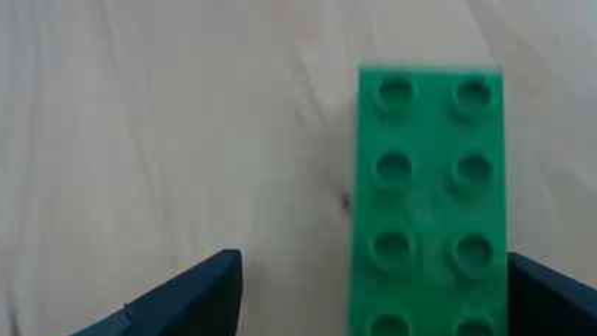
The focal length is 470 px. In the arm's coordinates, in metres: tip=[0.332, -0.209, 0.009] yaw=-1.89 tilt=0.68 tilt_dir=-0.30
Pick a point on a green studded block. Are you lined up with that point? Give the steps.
Green studded block: pixel (427, 221)
Going straight down, the gripper lands at: (366, 278)
Gap right in the picture ≈ 0.012 m
Gap up in the picture ≈ 0.008 m
Picture right, in the arm's axes = (cos(yaw), sin(yaw)) = (cos(-1.89), sin(-1.89)) = (-0.314, -0.949)
Picture up, in the arm's axes = (-sin(yaw), cos(yaw)) = (0.949, -0.314)
Move = gap right × picture right + gap up × picture up = 0.012 × (-0.314, -0.949) + 0.008 × (0.949, -0.314) = (0.004, -0.014) m
Target = tip + move = (0.332, -0.209) + (0.004, -0.014) = (0.336, -0.223) m
Length of the move = √(0.004² + (-0.014)²) = 0.015 m
Lined up (within 0.02 m)? 0.015 < 0.02, so yes
